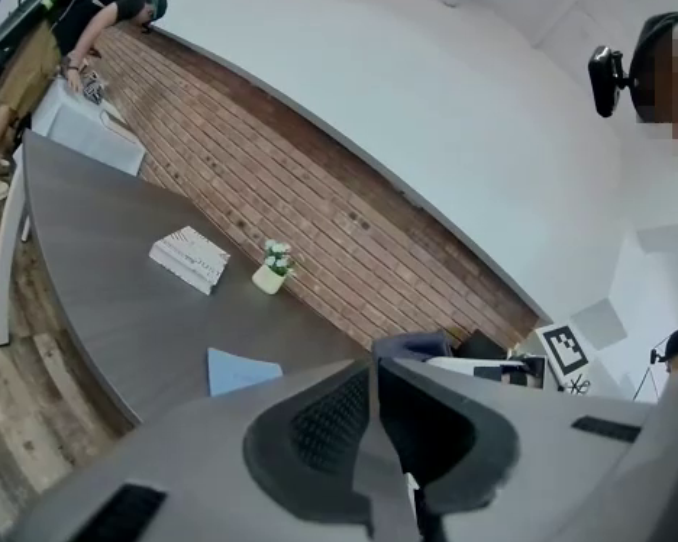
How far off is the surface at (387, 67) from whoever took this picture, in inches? approx. 31.0 in
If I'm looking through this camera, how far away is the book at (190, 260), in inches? approx. 20.0 in
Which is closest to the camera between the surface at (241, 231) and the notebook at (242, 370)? the notebook at (242, 370)
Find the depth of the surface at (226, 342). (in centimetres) approx. 42.3 cm
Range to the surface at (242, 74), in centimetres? approx. 89.2 cm
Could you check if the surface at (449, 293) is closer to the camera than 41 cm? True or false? false
